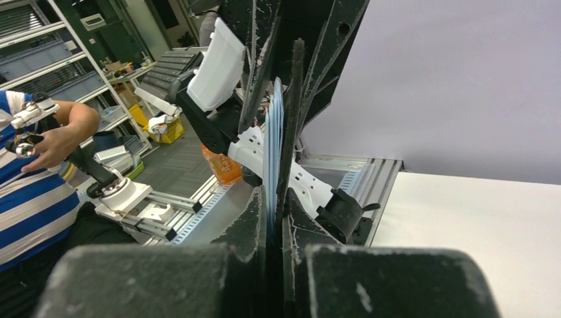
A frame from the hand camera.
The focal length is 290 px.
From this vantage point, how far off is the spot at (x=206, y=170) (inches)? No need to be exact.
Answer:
Around 105 in.
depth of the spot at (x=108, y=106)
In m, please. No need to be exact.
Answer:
That's 3.41 m.
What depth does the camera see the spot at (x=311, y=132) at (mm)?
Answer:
I'd estimate 845 mm.
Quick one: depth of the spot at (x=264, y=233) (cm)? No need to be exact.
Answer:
Its depth is about 9 cm.
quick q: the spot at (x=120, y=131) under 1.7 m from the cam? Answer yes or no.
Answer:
No.
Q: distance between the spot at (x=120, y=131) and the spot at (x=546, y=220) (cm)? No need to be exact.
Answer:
My estimate is 387 cm.
